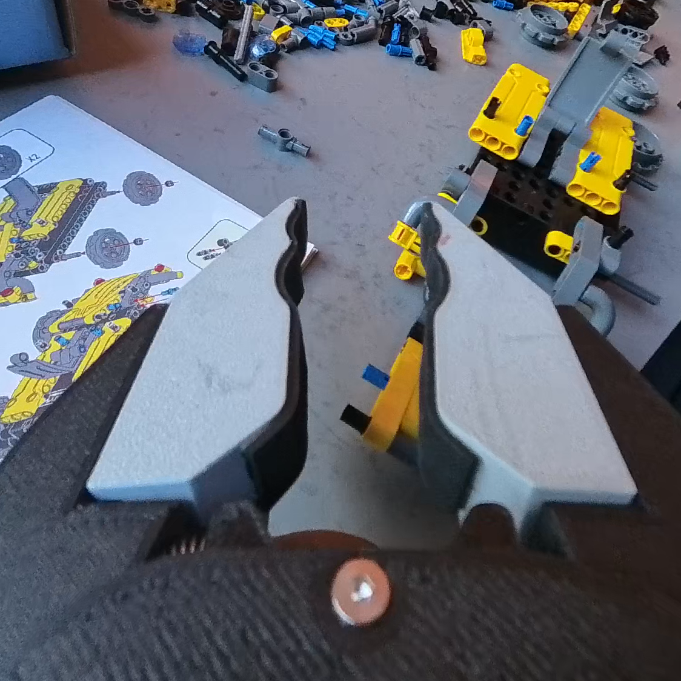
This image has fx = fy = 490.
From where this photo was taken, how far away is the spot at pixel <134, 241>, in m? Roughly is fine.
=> approx. 0.17 m
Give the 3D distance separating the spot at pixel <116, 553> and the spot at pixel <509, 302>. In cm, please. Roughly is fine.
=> approx. 7 cm
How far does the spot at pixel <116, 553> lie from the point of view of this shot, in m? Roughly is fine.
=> approx. 0.06 m
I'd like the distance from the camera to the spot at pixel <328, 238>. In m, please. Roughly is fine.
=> approx. 0.19 m
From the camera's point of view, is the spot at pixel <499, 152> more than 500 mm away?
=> no
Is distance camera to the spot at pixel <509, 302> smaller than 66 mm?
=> no
